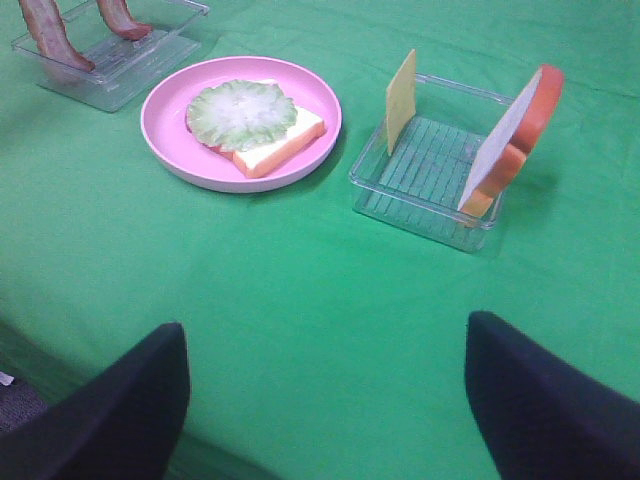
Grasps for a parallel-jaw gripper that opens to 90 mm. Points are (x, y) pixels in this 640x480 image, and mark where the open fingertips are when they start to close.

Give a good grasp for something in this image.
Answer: [[512, 98], [562, 112]]

